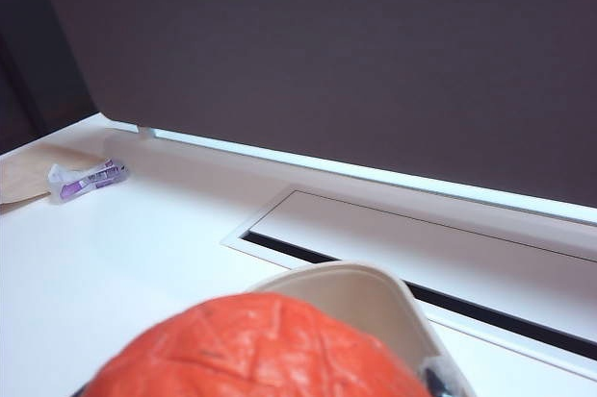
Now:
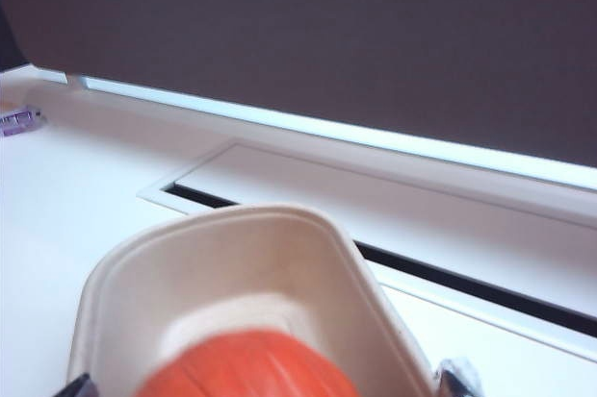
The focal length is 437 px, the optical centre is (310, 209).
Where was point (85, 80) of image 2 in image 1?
[154, 130]
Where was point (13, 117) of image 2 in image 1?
[104, 172]
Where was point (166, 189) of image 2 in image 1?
[242, 237]
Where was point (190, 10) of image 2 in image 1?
[252, 82]
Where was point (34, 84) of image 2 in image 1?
[107, 133]
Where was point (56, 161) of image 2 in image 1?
[148, 213]
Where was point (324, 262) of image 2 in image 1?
[388, 307]
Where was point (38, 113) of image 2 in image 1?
[122, 167]
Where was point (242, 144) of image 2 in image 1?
[299, 190]
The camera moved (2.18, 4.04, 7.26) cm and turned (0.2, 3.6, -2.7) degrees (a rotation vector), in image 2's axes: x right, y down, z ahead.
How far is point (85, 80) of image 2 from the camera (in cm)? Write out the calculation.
Same point in image 1: (154, 130)
Lens distortion: small
Without the rotation = (154, 130) rotated by (-0.2, -3.6, 2.7) degrees = (126, 122)
Parallax in y = 122 - 80 = 42 px
Pixels from centre = 122 - 209 = -87 px
Depth = (focal length * move down - pixels from centre * move ahead) / parallax = (437 * 4.04 - (-87) * 7.26) / 42 = (1765.48 - (-631.62)) / 42 = 2397.1 / 42 = 57.1 cm
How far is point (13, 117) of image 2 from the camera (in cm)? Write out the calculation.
Same point in image 1: (104, 172)
Lens distortion: small
Without the rotation = (104, 172) rotated by (-0.2, -3.6, 2.7) degrees = (71, 162)
Parallax in x = 71 - 13 = 58 px
Pixels from centre = 71 - 310 = -239 px
Depth = (focal length * move right - pixels from centre * move ahead) / parallax = (437 * 2.18 - (-239) * 7.26) / 58 = (952.66 - (-1735.14)) / 58 = 2687.8 / 58 = 46.3 cm
